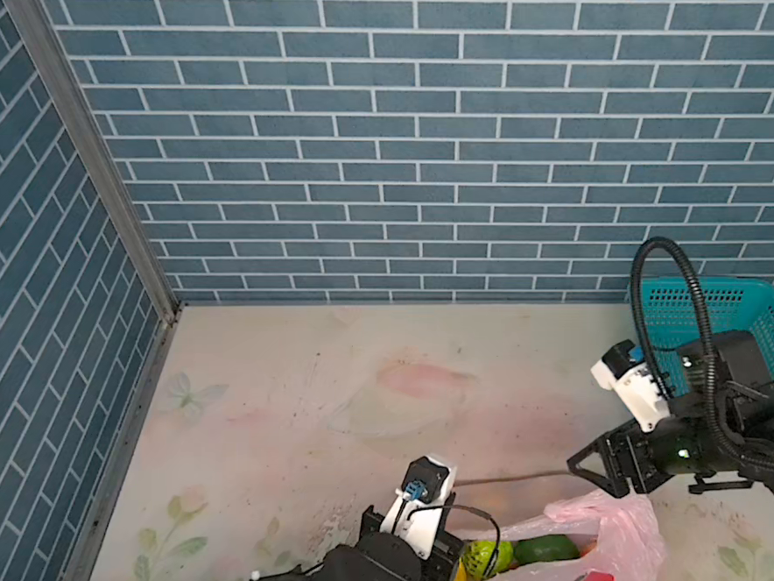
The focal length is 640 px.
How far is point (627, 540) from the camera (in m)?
0.771
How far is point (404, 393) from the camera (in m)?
1.112
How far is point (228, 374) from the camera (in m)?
1.134
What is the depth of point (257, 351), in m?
1.178
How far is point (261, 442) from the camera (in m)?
1.049
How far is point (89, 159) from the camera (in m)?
1.005
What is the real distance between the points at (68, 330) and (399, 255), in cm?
55.0
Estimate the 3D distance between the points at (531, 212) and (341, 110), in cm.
35.8
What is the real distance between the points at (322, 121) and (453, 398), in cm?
49.0
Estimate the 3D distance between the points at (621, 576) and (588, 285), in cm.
64.7
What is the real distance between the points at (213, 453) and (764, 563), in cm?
84.7
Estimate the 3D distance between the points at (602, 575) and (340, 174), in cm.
73.3
